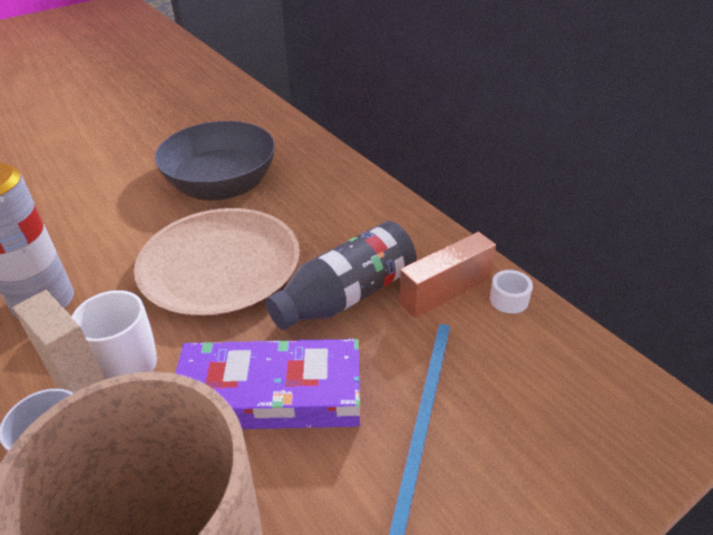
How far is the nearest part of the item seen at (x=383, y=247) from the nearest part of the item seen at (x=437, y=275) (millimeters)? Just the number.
13
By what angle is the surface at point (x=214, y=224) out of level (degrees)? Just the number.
25
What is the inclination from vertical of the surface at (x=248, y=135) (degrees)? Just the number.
22
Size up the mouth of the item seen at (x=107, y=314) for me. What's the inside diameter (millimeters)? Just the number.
48
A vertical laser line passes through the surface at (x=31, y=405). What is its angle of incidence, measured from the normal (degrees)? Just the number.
90
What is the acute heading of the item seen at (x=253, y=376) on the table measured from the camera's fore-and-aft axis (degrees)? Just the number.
90
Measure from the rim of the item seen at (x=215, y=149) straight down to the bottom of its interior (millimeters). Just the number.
30
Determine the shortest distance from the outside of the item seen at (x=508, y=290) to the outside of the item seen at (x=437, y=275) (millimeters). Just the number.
13
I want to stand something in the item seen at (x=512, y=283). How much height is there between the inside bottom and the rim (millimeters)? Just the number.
15
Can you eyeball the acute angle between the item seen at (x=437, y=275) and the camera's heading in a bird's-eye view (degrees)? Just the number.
57
